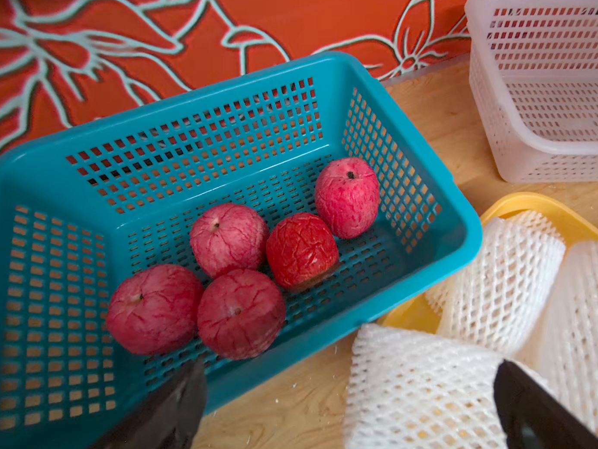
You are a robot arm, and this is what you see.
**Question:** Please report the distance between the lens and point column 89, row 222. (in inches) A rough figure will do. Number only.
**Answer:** 14

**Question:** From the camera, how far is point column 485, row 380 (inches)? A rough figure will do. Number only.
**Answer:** 6

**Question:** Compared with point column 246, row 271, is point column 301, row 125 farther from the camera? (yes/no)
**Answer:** yes

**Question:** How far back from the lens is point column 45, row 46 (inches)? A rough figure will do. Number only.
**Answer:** 13

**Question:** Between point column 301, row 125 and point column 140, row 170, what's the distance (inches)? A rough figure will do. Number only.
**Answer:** 7

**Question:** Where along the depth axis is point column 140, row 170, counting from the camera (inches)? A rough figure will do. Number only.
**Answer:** 13

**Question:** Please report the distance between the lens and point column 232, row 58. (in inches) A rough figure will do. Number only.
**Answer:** 15

